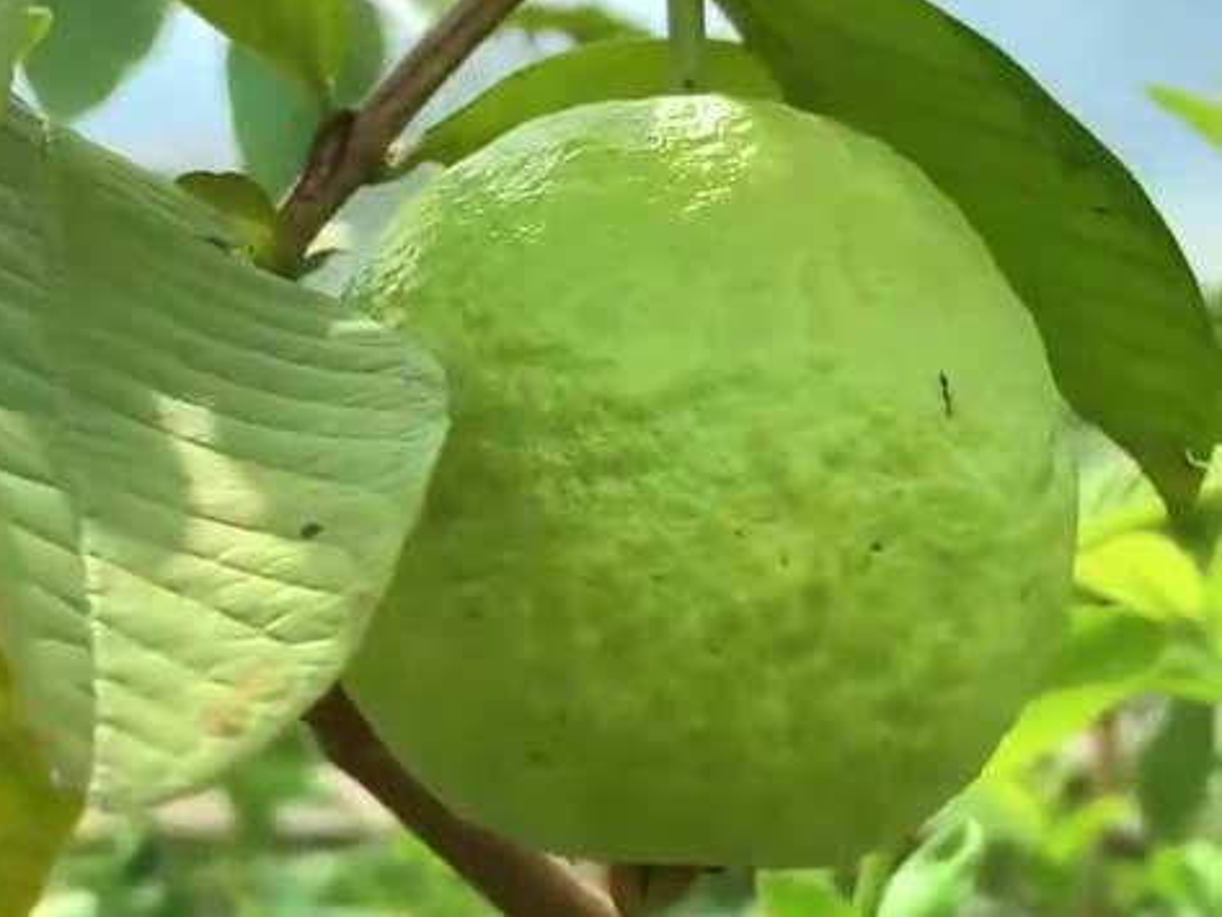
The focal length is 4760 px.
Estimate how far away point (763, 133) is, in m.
0.52
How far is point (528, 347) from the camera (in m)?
0.50
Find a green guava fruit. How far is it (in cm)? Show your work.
Position in the image: (711, 489)
Edges: (696, 96), (732, 861)
Size in pixels = √((732 − 696)² + (861 − 96)²) = 766 px
Physical size ≈ 8.0 cm
Distance = focal length × physical size ÷ size in pixels = 4760 × 8.0 ÷ 766 = 49.7 cm
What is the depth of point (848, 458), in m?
0.49
